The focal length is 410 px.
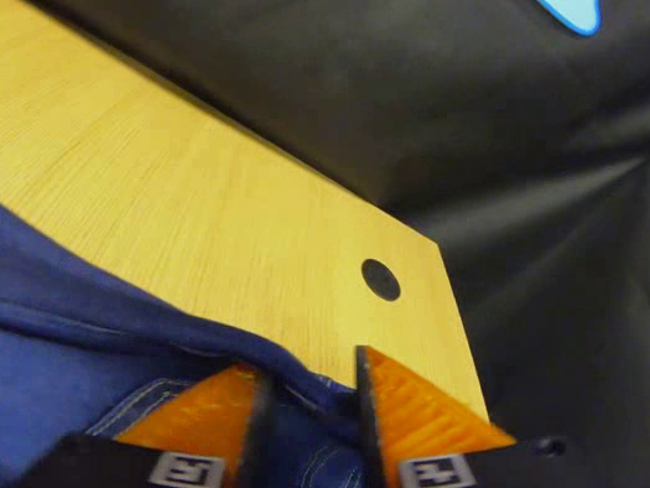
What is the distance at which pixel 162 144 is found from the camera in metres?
0.315

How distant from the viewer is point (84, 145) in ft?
0.832

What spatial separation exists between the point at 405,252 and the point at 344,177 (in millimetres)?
128

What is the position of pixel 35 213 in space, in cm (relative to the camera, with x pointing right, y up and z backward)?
(-17.9, 1.2, -19.8)

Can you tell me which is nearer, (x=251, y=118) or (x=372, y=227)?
(x=251, y=118)

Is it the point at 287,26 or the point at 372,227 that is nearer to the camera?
the point at 287,26

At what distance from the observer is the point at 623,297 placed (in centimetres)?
52.4

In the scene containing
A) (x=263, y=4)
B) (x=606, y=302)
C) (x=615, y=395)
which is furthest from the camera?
(x=606, y=302)

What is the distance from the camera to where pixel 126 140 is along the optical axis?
28.6 cm

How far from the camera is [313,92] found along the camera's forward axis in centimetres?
36.8

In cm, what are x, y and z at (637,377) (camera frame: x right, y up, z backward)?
(48.5, -27.1, -45.4)

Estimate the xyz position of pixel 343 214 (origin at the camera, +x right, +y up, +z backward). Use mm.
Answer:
(21, 36, -439)

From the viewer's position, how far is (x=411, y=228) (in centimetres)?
54.2

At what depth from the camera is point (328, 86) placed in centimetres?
36.4

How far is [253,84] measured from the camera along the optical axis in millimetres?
357

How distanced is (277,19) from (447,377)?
1.387ft

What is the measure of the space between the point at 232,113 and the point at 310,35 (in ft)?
0.410

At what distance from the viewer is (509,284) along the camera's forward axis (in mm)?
669

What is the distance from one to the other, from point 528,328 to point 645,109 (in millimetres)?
464

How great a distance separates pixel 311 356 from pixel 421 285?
0.708 feet

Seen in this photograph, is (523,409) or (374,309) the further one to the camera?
(523,409)

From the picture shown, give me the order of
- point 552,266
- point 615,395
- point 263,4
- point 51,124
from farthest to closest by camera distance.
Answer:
point 552,266 → point 615,395 → point 263,4 → point 51,124

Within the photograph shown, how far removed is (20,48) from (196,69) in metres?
0.186
